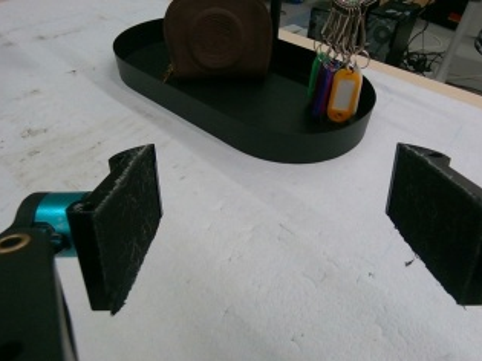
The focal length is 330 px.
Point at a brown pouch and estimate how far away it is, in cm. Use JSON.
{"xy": [218, 29], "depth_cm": 32.8}
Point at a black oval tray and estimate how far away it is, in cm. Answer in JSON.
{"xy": [253, 112], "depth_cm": 32.2}
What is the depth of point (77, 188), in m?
0.242
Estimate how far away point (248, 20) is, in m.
0.328
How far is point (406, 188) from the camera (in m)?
0.099
